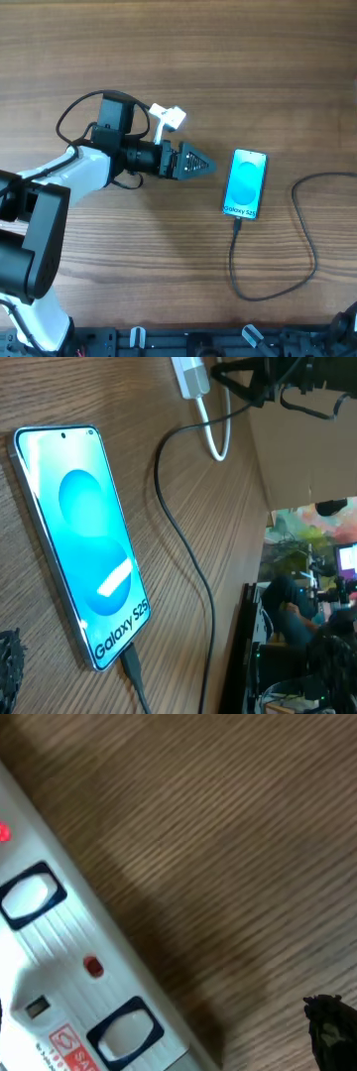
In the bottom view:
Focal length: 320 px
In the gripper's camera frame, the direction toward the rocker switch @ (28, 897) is up.
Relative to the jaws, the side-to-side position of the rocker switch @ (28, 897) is 0.042 m left.
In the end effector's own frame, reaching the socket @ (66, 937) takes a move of 0.029 m left, 0.014 m up and 0.017 m forward.
